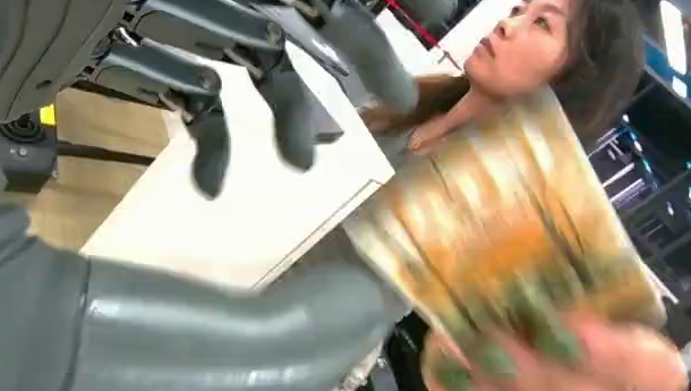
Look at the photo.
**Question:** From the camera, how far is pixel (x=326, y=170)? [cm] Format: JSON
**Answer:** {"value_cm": 38.5}

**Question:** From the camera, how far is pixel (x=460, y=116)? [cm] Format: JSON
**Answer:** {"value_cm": 68.2}

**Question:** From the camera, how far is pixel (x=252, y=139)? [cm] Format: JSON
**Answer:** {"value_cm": 32.5}

